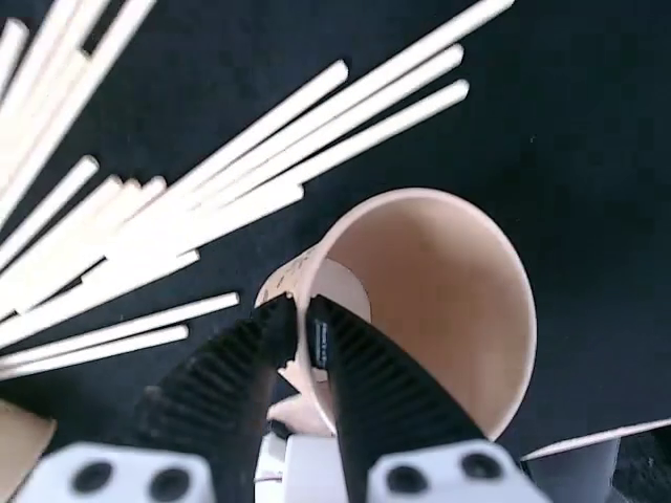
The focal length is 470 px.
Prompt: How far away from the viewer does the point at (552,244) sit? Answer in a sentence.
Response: The distance from the camera to the point at (552,244) comes out to 19.9 centimetres.

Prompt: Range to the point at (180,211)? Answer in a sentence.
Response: From where the picture was taken, the point at (180,211) is about 20.1 centimetres away.

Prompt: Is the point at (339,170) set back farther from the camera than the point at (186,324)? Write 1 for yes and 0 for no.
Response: 0

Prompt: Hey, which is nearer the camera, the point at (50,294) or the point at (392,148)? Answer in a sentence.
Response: Weighing the point at (50,294) against the point at (392,148) for camera distance, the nearer is the point at (392,148).

